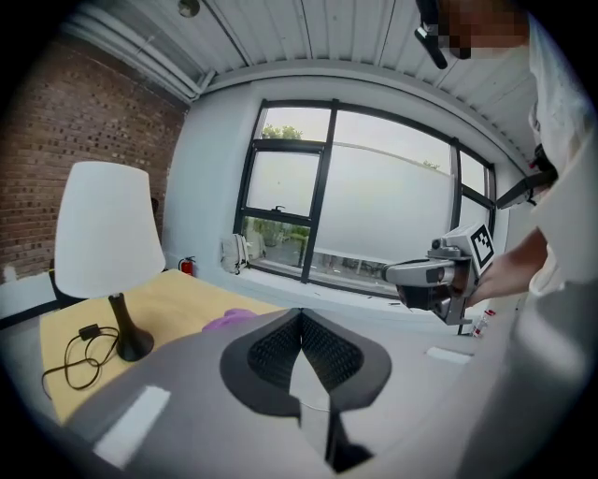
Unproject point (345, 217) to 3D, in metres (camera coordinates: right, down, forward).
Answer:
(0.501, -0.231, 1.443)

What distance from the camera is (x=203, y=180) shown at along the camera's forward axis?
4.443ft

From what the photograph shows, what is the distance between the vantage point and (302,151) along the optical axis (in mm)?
1430

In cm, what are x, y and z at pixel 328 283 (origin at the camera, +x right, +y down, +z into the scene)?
(33.9, 48.9, 151.5)

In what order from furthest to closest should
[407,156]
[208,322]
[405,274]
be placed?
1. [407,156]
2. [208,322]
3. [405,274]

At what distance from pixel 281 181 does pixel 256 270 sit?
3.507 ft

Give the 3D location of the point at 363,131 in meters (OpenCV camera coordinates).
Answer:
(0.746, -1.239, 1.301)

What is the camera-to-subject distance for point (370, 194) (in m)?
1.37

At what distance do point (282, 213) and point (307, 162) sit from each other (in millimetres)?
644

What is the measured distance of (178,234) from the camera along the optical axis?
58.43 inches

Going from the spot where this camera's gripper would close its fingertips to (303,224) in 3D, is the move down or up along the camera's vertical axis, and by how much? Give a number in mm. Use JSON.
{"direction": "up", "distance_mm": 216}

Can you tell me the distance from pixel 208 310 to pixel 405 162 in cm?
206.5

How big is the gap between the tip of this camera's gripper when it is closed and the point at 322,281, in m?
1.50

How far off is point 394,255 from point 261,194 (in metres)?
1.68

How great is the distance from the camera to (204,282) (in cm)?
52.0

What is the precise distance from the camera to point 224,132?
1263mm

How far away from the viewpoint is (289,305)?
1.31m

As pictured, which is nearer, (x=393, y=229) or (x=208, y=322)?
(x=208, y=322)

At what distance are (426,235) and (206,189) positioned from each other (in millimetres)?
2551

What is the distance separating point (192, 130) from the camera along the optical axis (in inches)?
52.57

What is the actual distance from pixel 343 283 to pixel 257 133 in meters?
2.07

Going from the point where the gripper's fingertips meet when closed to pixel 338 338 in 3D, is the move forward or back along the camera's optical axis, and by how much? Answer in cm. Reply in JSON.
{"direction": "back", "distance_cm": 4.1}

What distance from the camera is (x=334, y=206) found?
144.7 cm

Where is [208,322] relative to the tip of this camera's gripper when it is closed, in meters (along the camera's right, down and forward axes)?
(-0.262, 0.184, 0.219)

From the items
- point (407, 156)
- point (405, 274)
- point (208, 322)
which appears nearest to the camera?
point (405, 274)

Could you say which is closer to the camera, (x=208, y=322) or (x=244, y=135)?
(x=208, y=322)
